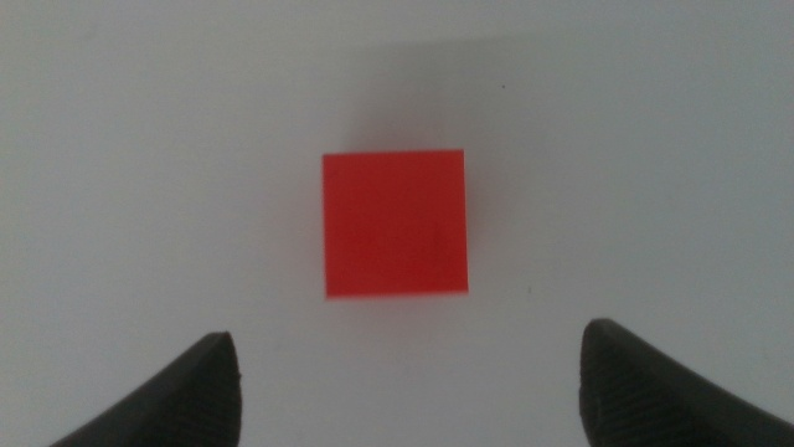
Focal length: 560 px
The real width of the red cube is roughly 1.9 inches.
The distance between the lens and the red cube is 7.6 inches.
